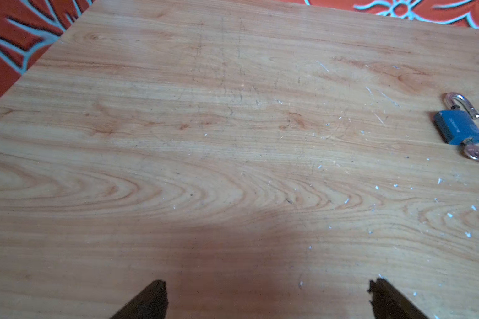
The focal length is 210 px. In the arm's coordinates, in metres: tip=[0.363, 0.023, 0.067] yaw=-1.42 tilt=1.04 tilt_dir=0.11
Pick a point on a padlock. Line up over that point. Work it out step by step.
Padlock: pixel (459, 130)
Spot straight below the gripper: (260, 299)
Error right in the picture ≈ 0.201 m
Error up in the picture ≈ 0.139 m
Picture right, in the arm's axes = (cos(yaw), sin(yaw)) = (cos(-1.42), sin(-1.42)) = (0.150, -0.989)
Picture up, in the arm's axes = (-sin(yaw), cos(yaw)) = (0.989, 0.150)
Move = error right * picture right + error up * picture up = 0.201 * (0.150, -0.989) + 0.139 * (0.989, 0.150) = (0.168, -0.178) m
New position = tip + move = (0.363, 0.023) + (0.168, -0.178) = (0.531, -0.155) m
Distance to move = sqrt(0.168^2 + (-0.178)^2) = 0.245 m
Lined up before moving (within 0.02 m)? 0.245 >= 0.02, so no
